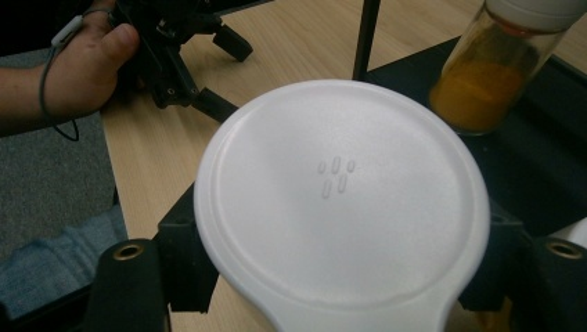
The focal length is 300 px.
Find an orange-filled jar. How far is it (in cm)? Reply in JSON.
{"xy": [512, 36], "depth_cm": 19.0}
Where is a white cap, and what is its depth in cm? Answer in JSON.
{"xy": [544, 15], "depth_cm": 17.3}
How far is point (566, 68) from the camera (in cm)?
30.9
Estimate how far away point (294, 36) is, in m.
0.377
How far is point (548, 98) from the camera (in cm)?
28.9
